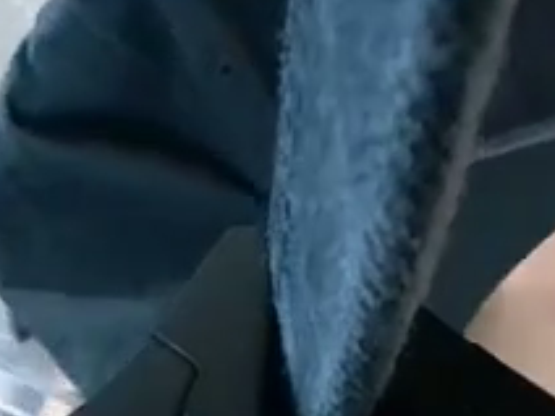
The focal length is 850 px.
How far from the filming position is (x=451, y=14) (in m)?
0.057

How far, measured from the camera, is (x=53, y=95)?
23.3 cm

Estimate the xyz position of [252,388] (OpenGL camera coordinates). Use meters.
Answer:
(-0.002, -0.014, -0.067)

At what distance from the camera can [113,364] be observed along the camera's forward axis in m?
0.232

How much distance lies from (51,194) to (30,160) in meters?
0.012

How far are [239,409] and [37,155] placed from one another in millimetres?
184

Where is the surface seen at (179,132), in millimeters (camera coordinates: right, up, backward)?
(-30, 23, -252)

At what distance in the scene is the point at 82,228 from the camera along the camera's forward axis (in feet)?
0.804

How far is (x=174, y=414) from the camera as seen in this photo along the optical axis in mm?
62

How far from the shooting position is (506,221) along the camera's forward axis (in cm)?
32.6

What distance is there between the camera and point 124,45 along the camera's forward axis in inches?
9.19

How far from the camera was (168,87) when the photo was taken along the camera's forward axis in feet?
0.796

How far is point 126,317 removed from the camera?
238 millimetres

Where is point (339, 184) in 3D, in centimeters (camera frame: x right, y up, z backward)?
(0.5, 0.2, -7.1)

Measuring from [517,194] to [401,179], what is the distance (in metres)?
0.268

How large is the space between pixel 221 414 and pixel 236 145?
0.664 feet
